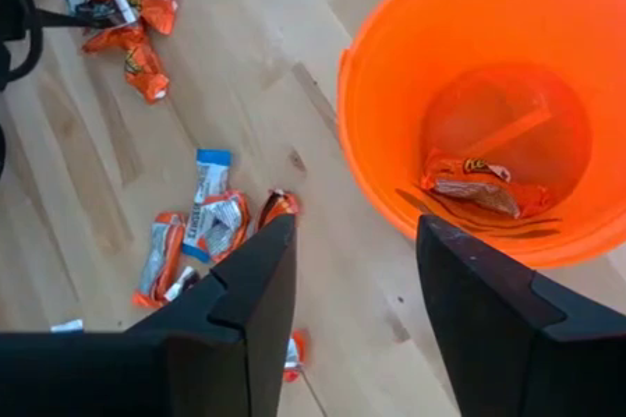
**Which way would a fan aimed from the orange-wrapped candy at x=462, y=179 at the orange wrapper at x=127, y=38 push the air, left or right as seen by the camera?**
left

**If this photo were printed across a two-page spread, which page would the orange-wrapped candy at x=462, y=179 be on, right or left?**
right

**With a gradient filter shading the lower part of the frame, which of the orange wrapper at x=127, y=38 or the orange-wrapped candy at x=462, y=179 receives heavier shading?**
the orange-wrapped candy

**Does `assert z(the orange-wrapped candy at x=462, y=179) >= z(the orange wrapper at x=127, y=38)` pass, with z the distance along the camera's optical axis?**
no

